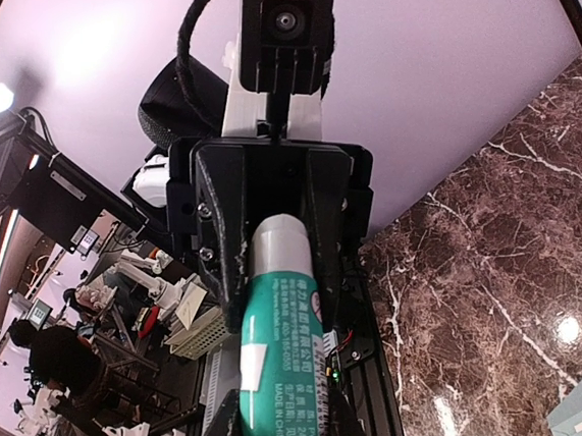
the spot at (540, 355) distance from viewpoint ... 31 centimetres
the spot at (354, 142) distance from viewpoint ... 64 centimetres
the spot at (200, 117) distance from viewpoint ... 22 centimetres
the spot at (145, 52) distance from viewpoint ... 55 centimetres
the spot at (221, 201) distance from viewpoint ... 12 centimetres
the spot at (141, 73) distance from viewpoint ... 57 centimetres
